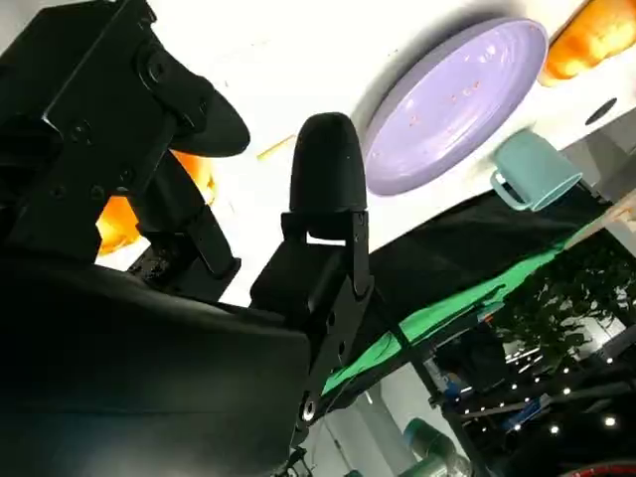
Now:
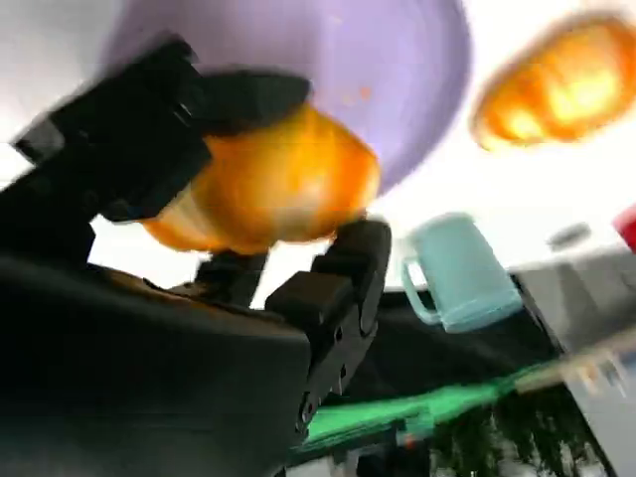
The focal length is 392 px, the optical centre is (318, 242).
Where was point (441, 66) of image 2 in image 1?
[521, 55]
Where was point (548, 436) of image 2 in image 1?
[602, 288]
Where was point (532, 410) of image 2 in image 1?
[582, 268]
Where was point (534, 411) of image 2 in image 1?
[585, 269]
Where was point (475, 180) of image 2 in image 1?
[532, 103]
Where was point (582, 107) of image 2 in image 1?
[612, 45]
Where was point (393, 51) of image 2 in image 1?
[491, 57]
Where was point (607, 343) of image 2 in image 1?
out of view
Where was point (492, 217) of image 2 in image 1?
[543, 122]
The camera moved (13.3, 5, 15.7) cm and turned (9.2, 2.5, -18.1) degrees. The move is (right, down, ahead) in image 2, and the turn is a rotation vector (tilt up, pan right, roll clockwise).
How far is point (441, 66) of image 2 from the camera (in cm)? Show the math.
Same point in image 1: (521, 55)
Lens distortion: small
Without the rotation = (521, 55) rotated by (-9.2, -2.5, 18.1) degrees = (526, 193)
Shift in y = 193 - 66 = 127 px
Pixels from centre = 193 - 242 = -49 px
Depth = (focal length * move down - pixels from centre * move ahead) / shift = (392 * 5 - (-49) * 15.7) / 127 = (1960 - (-769.3)) / 127 = 2729.3 / 127 = 21.5 cm
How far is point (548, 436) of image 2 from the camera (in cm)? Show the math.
Same point in image 1: (602, 288)
Lens distortion: small
Without the rotation = (602, 288) rotated by (-9.2, -2.5, 18.1) degrees = (552, 437)
Shift in x = 552 - 548 = 4 px, too small to triangulate
Depth: about 302.0 cm
